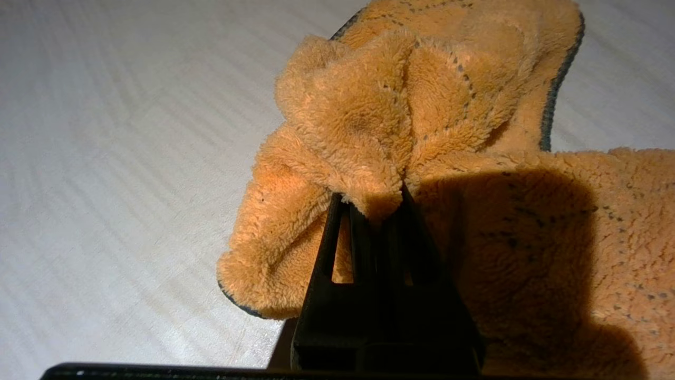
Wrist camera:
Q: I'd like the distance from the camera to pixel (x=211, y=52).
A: Around 0.183 m.
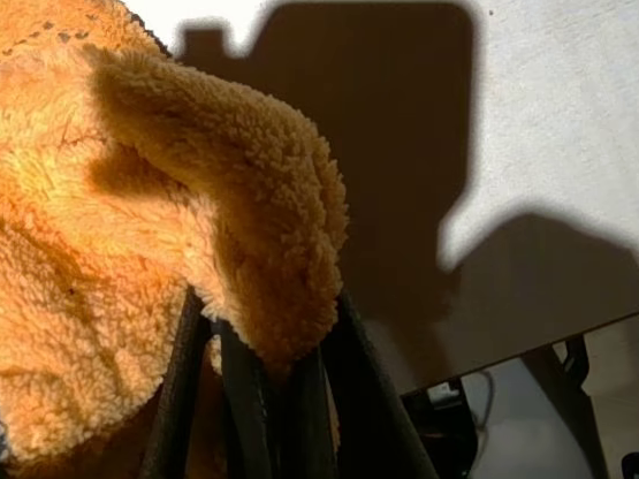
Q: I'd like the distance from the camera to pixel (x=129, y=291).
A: Around 0.124 m.
